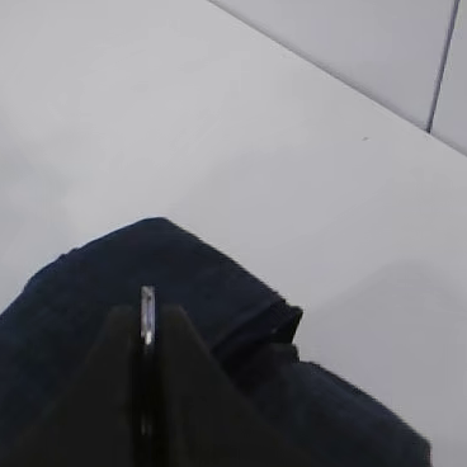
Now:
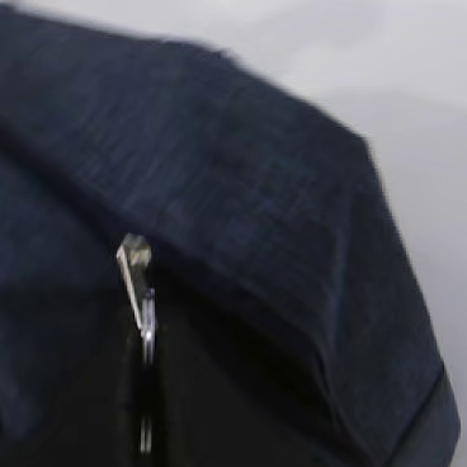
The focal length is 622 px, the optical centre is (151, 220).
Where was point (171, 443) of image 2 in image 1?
on the gripper
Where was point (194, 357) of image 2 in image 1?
on the gripper
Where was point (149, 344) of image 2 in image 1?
on the gripper
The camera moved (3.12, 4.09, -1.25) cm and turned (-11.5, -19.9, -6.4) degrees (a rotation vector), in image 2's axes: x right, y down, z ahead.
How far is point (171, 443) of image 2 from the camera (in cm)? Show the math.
In image 1: it moves with the camera, so can't triangulate
Estimated depth ≈ 7.5 cm
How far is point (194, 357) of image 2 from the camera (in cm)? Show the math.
In image 1: it moves with the camera, so can't triangulate
Estimated depth ≈ 9.6 cm
